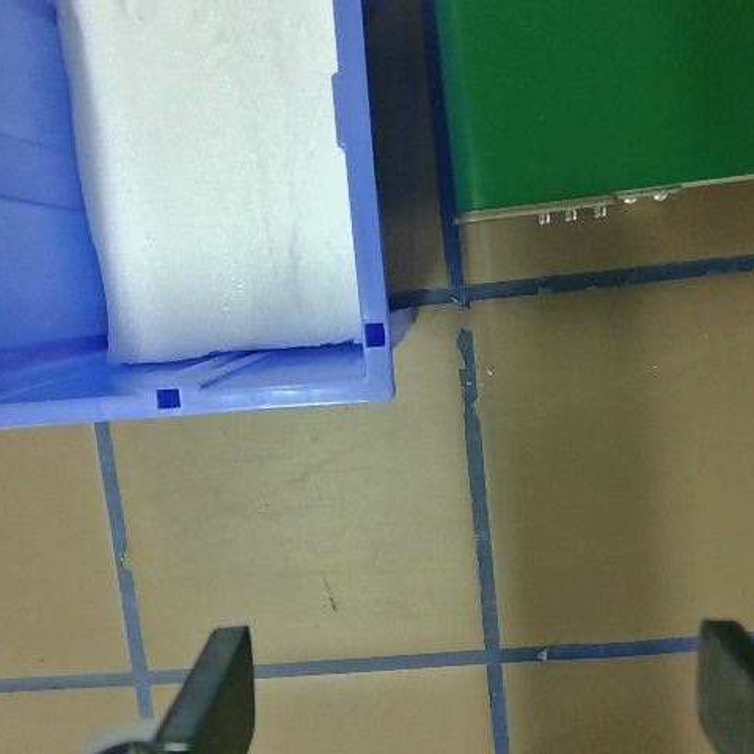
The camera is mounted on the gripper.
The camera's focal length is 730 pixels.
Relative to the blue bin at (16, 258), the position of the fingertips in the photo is lower.
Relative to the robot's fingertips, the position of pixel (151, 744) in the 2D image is lower.
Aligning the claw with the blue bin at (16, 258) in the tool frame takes 21.2 cm left and 9.5 cm up.
